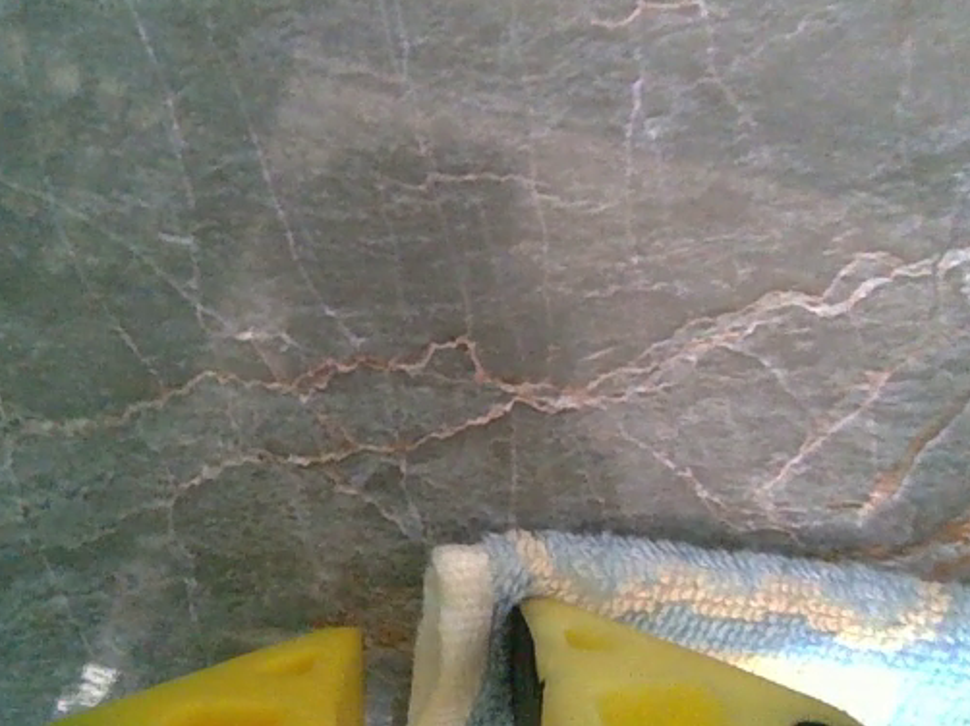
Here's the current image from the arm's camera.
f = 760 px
1. From the jaws, how far left or right is the towel near (945, 667) (mm)? Tell me briefly.
65 mm to the right or so.
2. Give the vertical distance between the gripper's pointing direction and the towel near (945, 667) in the hand-mounted camera view. Measure in mm. Tell me briefly.
5 mm down in the tool frame.
3. Say the depth of the towel near (945, 667). Measure in mm. Tell me briefly.
About 96 mm from the camera.
